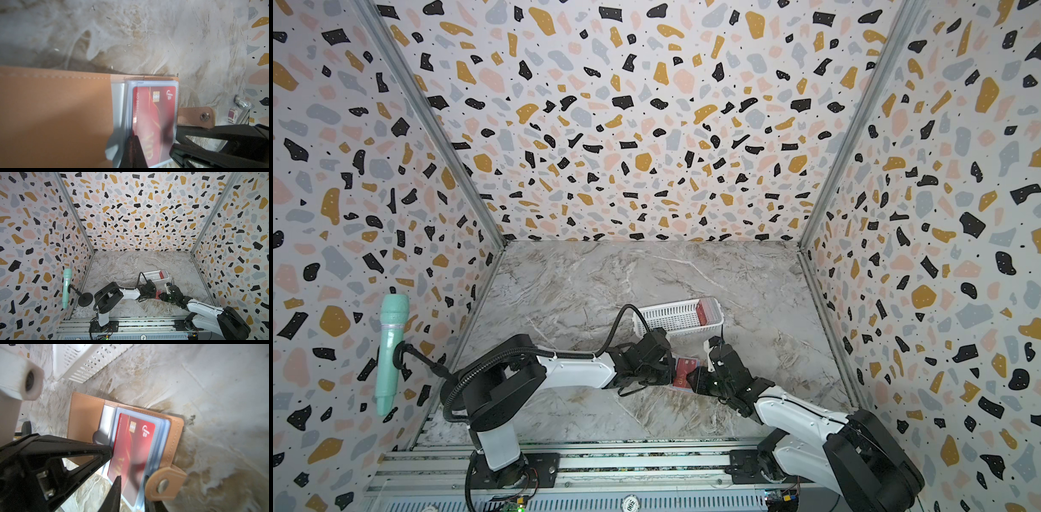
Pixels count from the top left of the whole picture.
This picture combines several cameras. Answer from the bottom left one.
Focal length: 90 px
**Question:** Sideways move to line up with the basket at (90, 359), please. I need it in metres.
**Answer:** 0.058 m to the left, roughly.

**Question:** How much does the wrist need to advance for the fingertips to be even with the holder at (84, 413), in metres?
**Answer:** That'd be 0.074 m.

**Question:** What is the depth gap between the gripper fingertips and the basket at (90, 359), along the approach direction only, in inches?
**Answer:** Around 3.4 in forward.

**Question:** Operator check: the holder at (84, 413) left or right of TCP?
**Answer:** The answer is left.

